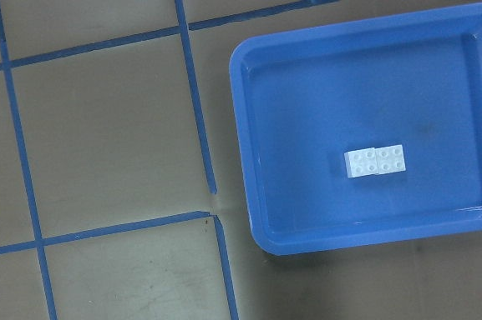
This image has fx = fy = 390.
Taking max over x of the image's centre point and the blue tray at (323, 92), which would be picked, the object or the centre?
The object.

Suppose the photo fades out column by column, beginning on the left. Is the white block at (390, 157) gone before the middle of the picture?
No.

